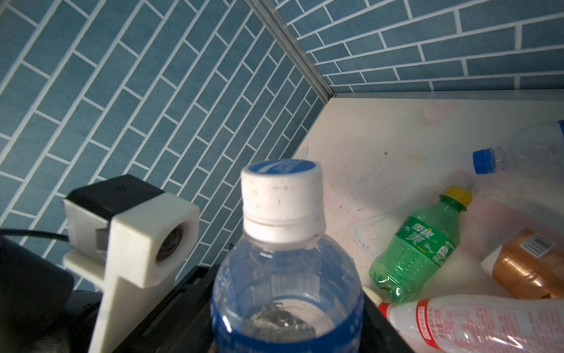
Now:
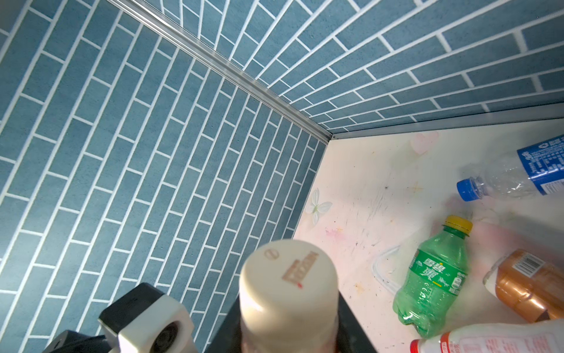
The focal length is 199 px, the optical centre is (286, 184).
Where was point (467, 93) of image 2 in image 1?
[507, 58]
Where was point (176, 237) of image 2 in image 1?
[134, 161]
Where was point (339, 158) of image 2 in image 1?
[338, 118]
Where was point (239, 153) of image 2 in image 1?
[227, 81]
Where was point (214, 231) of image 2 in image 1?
[183, 165]
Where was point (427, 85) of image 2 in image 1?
[468, 38]
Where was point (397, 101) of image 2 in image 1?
[423, 58]
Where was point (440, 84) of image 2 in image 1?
[483, 39]
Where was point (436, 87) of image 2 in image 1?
[477, 43]
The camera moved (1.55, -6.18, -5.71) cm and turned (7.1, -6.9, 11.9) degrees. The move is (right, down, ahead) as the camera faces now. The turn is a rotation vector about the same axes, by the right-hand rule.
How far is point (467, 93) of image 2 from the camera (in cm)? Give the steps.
Same point in image 1: (507, 58)
Lens distortion: small, but non-square pixels can throw off triangulation
Depth by eye ≈ 33.2 cm
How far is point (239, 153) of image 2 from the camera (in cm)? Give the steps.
Same point in image 1: (227, 81)
Lens distortion: small, but non-square pixels can throw off triangulation
Depth by eye ≈ 61.1 cm
